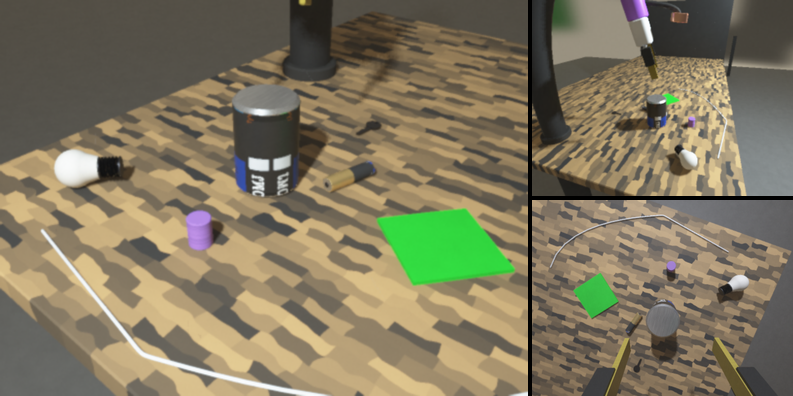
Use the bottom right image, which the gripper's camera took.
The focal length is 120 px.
Distance from the can at (662, 319) to the spot at (774, 374) (cm)? Return JSON.
Answer:
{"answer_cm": 162.2}
If you measured from the camera, would the can at (662, 319) or the key at (637, 367) be closer? Return JSON.
Answer:
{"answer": "can"}
Guess how far the battery at (633, 322) is from the lens. Report lengths in cm. Return JSON.
Answer:
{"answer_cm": 34.5}
Can you estimate how far the tile at (595, 295) is from the battery at (633, 322) (cm)? Return JSON.
Answer:
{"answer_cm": 14.3}
How far does the spot at (710, 355) lie from the point of view of this shot (cm)? Return JSON.
Answer:
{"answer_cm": 36.4}
